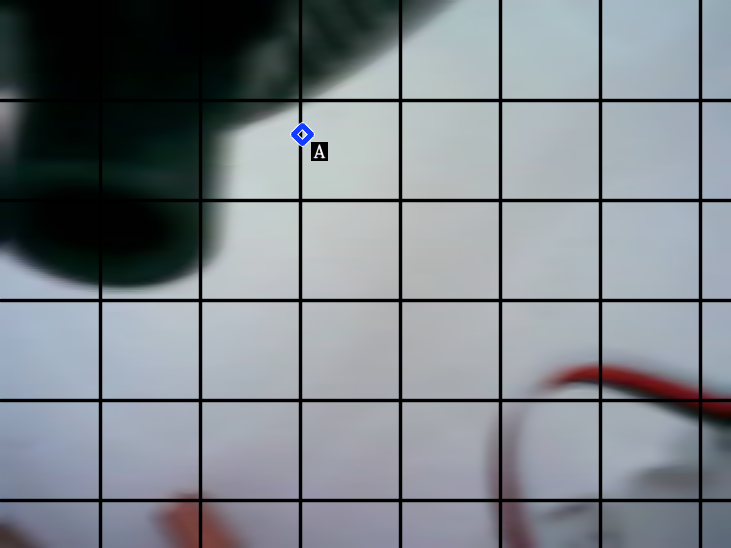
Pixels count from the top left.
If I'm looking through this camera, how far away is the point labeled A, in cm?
Approx. 23.1 cm
